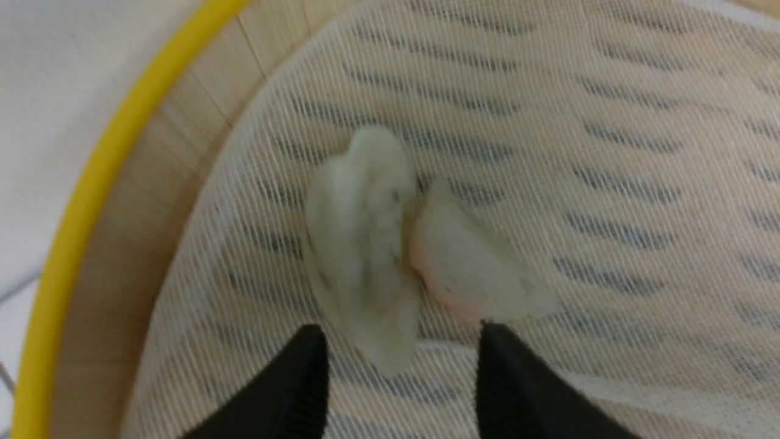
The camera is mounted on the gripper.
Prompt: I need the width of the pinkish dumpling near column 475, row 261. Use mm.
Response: 25mm

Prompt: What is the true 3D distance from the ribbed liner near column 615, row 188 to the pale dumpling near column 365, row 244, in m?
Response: 0.072m

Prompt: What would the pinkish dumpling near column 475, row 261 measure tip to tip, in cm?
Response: 3.8cm

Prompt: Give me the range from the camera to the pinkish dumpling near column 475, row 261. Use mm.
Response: 144mm

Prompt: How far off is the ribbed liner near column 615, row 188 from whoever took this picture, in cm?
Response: 15.5cm

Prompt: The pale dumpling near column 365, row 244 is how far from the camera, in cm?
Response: 14.4cm

